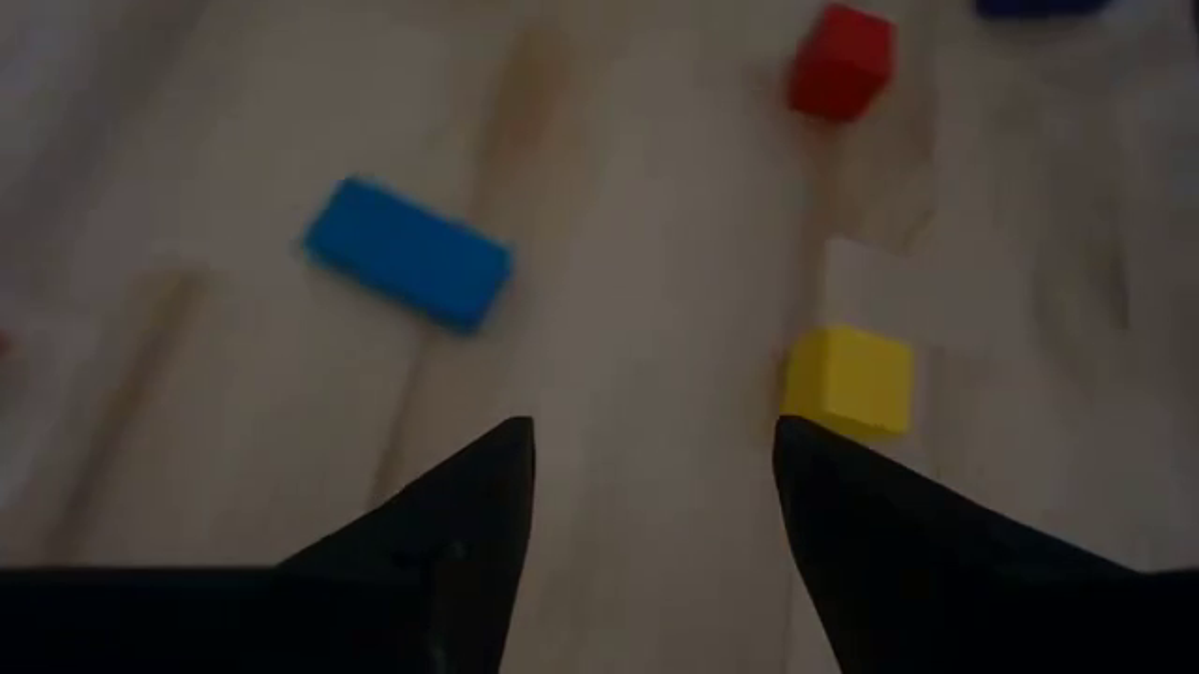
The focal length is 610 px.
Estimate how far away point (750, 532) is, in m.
0.202
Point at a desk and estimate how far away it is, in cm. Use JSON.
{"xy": [619, 281], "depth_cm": 22.2}
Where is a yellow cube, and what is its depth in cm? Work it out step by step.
Location: (847, 380)
Opposite edges: (783, 363), (911, 400)
Size in the image = √((911 − 783)² + (400 − 363)²) = 133 px
Actual size ≈ 4.3 cm
Depth = focal length × actual size ÷ size in the image = 610 × 4.3 ÷ 133 = 19.7 cm
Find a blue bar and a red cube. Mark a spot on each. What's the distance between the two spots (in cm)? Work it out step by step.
Blue bar: at (407, 251), depth ≈ 19.4 cm
Red cube: at (838, 60), depth ≈ 23.3 cm
Offset across the image ≈ 17.3 cm
Depth offset = 23.3 − 19.4 = 3.9 cm
Distance = √(offset across the image² + depth offset²) = √(17.3² + 3.9²) = 17.7 cm
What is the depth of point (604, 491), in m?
0.198
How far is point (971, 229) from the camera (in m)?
0.259
